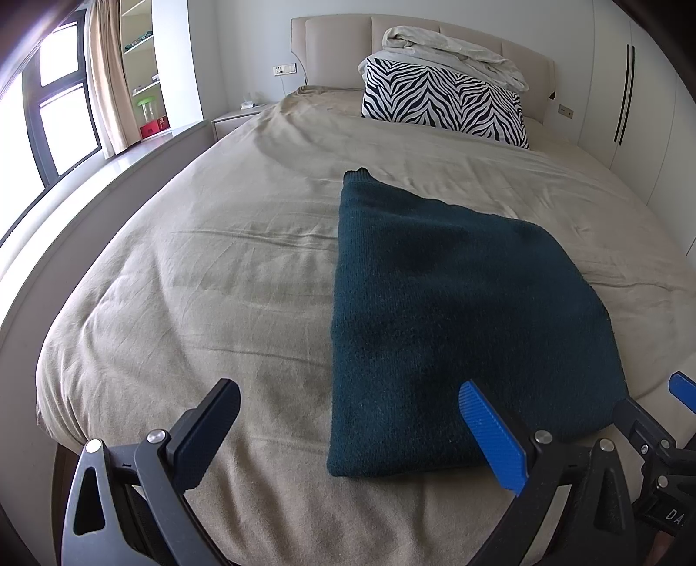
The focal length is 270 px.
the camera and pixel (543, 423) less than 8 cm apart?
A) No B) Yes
A)

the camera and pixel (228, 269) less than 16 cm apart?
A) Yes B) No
B)

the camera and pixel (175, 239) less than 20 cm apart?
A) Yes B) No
B)

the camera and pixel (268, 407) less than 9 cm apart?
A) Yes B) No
B)

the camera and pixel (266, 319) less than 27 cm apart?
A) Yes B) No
A)

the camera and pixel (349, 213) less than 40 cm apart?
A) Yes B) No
A)

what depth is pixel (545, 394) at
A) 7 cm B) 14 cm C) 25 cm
B)

